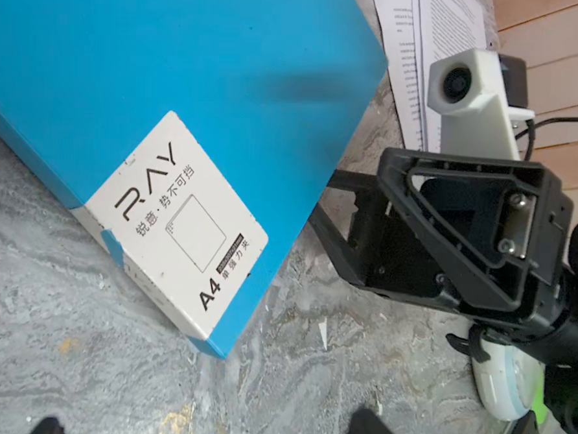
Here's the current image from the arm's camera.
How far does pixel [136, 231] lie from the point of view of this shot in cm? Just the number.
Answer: 17.3
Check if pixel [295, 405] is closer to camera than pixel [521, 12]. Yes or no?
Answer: yes
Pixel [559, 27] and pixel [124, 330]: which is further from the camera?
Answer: pixel [559, 27]
